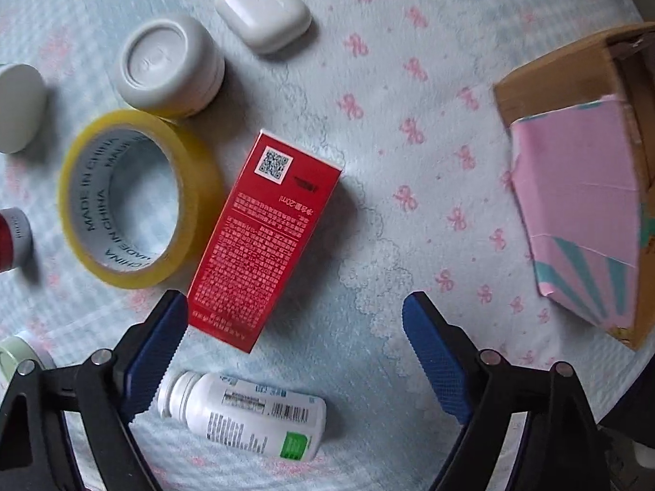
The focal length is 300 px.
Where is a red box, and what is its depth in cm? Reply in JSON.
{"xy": [267, 236], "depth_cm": 13.3}
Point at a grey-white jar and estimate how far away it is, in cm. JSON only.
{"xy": [170, 64], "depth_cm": 11.9}
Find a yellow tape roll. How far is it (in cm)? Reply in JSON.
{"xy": [136, 200], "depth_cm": 17.3}
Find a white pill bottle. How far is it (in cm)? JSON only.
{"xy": [245, 415], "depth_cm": 14.9}
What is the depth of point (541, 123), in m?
0.107
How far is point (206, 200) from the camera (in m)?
0.145
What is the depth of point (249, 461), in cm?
19.6
